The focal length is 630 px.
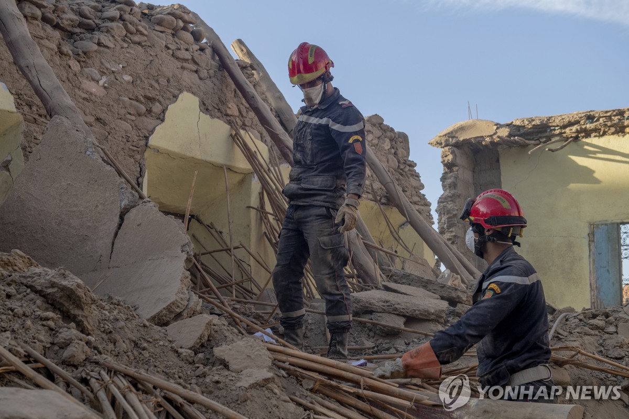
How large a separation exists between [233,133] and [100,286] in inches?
126

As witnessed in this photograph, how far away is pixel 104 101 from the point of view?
17.8 feet

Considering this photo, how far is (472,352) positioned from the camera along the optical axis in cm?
402

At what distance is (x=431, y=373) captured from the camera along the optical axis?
8.30 ft

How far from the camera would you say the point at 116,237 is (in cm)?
369

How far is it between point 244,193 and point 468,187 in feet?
16.2

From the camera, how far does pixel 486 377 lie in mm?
2707

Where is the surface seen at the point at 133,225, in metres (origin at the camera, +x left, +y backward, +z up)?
(1.05, -3.67, -0.10)

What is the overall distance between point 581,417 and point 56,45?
4.72 metres

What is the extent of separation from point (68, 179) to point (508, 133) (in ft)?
24.5

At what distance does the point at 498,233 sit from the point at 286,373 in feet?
3.74

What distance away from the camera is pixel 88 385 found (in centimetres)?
223

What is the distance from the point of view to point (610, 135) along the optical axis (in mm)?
9422

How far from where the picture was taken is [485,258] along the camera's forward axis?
2.94 metres

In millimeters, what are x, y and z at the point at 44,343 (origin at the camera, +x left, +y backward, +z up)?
(988, -2316, -491)

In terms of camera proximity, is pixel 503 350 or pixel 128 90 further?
pixel 128 90

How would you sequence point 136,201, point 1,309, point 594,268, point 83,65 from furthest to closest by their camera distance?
1. point 594,268
2. point 83,65
3. point 136,201
4. point 1,309

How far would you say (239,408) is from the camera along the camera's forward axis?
2.40 m

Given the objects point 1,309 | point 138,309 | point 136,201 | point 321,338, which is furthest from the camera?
point 321,338

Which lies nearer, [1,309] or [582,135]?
[1,309]

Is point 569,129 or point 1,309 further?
point 569,129

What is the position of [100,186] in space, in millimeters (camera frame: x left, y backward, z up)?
(1298, -3852, 139)

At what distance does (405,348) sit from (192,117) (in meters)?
3.10
